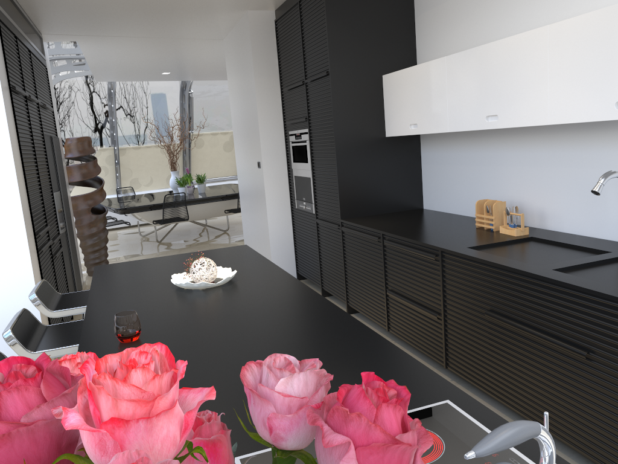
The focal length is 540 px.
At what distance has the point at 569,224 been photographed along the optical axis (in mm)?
3280

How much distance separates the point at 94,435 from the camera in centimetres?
22

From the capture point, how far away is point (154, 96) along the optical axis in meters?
11.5

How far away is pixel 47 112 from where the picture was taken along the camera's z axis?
5522mm

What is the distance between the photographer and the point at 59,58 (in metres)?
8.98

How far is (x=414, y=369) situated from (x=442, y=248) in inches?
66.5

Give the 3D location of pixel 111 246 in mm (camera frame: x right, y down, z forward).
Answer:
(-3443, 258, 9352)

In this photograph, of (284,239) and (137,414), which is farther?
(284,239)

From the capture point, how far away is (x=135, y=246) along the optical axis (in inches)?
361

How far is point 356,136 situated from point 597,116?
220 centimetres

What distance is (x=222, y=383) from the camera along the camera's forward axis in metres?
1.58

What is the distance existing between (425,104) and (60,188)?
3757mm

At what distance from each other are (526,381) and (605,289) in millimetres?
692

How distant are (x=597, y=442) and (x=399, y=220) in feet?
7.50

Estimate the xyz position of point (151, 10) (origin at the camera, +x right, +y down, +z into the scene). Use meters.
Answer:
(-1.53, -2.14, 5.18)

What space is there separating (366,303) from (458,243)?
1288 mm

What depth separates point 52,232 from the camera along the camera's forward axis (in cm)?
479

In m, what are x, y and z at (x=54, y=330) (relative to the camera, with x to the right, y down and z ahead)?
(-1.23, 0.47, 2.58)

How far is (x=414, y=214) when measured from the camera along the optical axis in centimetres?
455

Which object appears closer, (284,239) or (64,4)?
(64,4)

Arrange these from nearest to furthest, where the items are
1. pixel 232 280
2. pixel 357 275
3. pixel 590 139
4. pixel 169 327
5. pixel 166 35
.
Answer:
pixel 169 327 < pixel 232 280 < pixel 590 139 < pixel 357 275 < pixel 166 35

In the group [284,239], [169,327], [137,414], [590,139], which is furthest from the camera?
[284,239]

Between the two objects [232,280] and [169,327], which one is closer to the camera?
[169,327]
